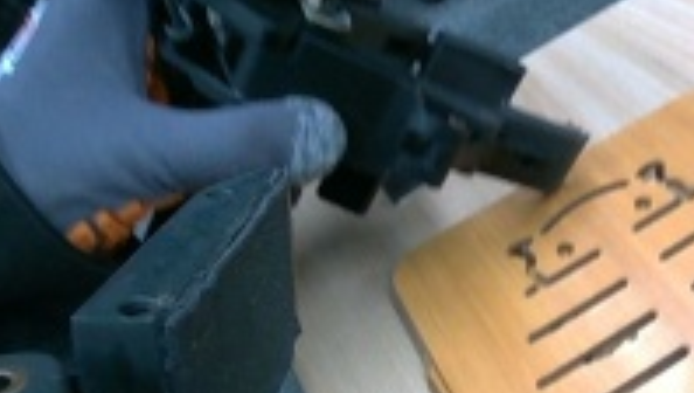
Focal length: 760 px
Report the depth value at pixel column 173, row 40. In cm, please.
21.6 cm from the camera.

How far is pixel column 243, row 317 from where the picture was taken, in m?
That's 0.084 m.

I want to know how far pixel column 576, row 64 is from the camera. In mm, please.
Roughly 325 mm.

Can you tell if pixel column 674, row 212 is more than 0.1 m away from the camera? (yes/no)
Yes.

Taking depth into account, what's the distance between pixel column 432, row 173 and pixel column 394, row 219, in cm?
Just about 9.3 cm.

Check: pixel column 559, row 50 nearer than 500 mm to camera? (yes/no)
Yes.

